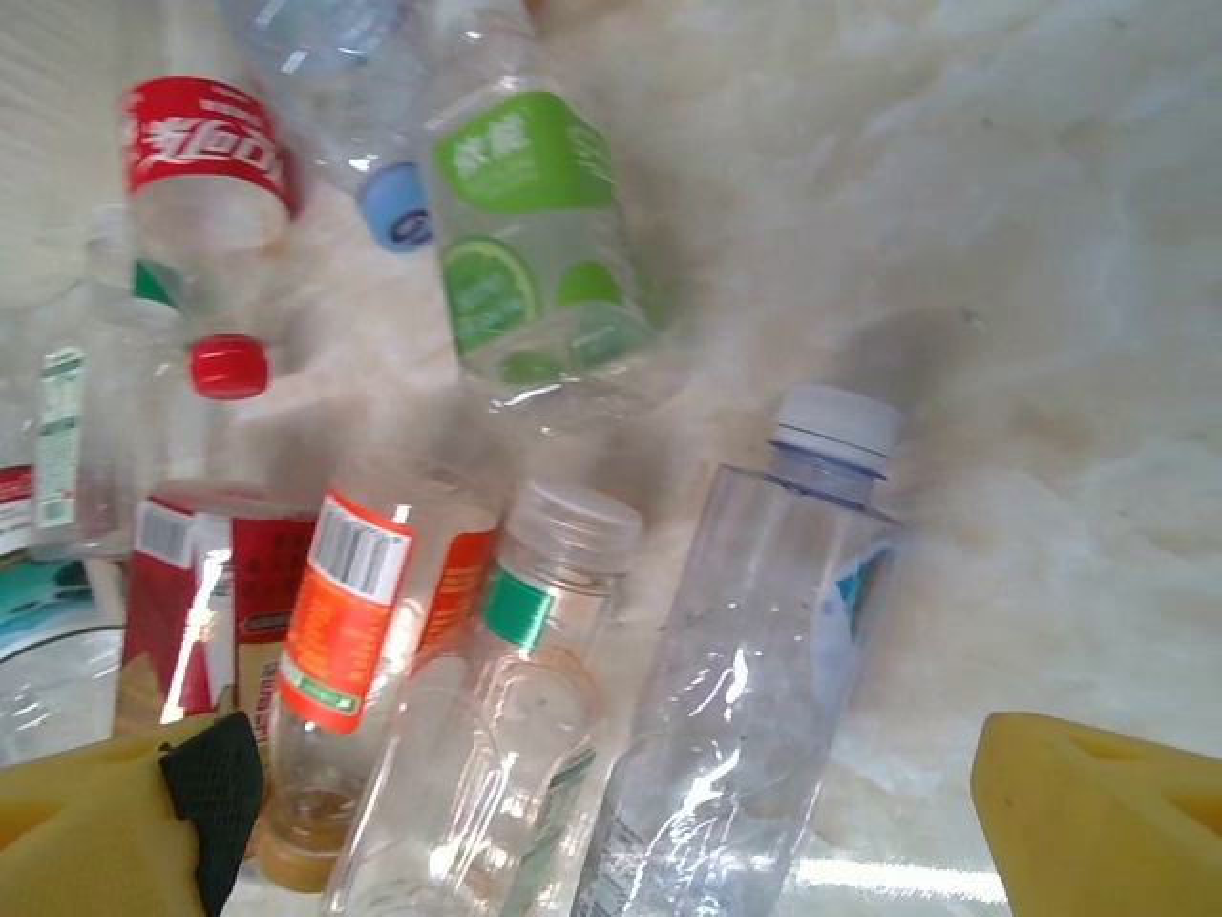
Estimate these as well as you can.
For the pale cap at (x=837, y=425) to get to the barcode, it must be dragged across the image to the left.
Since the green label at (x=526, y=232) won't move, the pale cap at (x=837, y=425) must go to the left in the image to meet it.
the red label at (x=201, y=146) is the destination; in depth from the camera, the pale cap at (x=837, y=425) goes farther
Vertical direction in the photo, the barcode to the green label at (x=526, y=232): up.
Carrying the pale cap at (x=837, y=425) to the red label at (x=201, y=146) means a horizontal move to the left in the frame.
